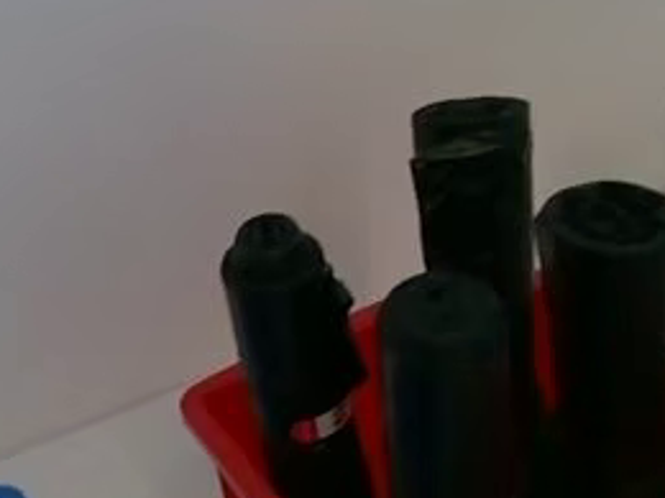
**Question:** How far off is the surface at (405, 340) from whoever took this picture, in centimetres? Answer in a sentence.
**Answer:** Its depth is about 26.8 cm.

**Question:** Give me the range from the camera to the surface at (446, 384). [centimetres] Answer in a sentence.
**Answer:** The surface at (446, 384) sits about 26.8 cm away.

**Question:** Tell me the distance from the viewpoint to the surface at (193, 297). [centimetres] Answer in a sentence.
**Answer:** Its depth is about 51.1 cm.

